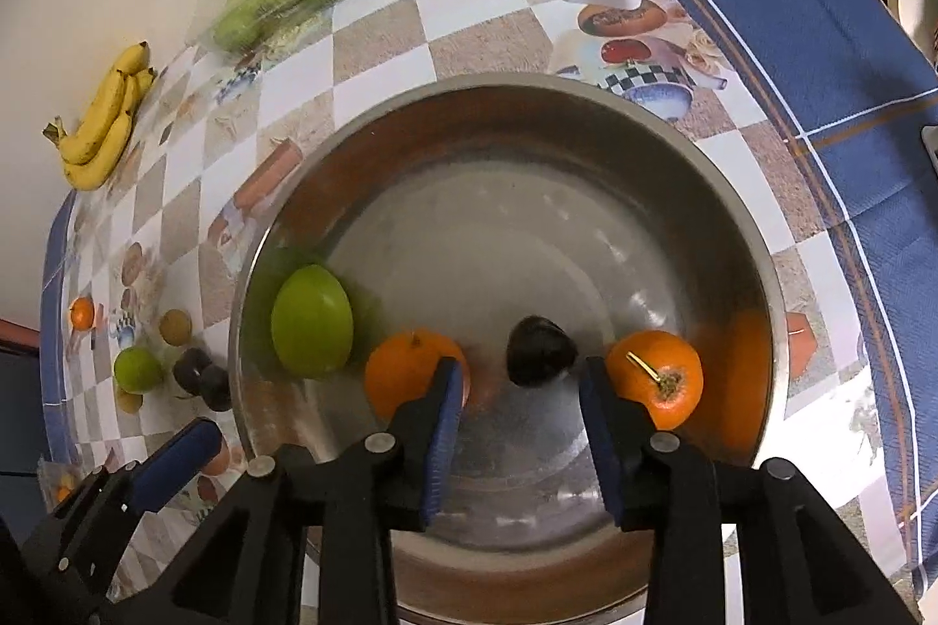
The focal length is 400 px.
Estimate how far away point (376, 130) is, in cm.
16.7
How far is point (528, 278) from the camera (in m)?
0.168
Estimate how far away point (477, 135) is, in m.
0.174
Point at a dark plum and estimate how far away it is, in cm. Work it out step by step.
Pixel: (539, 350)
Endpoints: (510, 381), (560, 328)
Span in the image = sqrt((560 - 510)^2 + (381 - 328)^2) = 73 px
Actual span: about 2.9 cm
Distance = focal length * actual span / span in the image = 400 * 2.9 / 73 = 15.9 cm
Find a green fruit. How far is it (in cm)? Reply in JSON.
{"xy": [311, 320], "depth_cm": 15.1}
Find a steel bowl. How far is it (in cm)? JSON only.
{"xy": [671, 199], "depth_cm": 14.7}
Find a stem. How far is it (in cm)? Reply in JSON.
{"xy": [657, 379], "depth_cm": 11.8}
